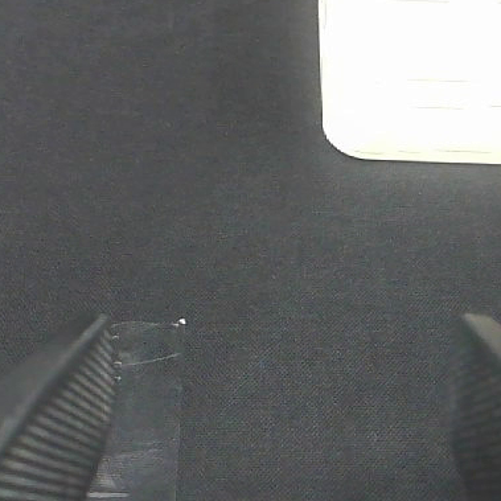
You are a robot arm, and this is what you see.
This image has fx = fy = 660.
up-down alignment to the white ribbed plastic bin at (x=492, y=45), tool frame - Up by 0.019 metres.
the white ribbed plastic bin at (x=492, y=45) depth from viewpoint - 0.357 metres.
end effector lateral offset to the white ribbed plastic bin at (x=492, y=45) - Right by 0.119 metres.
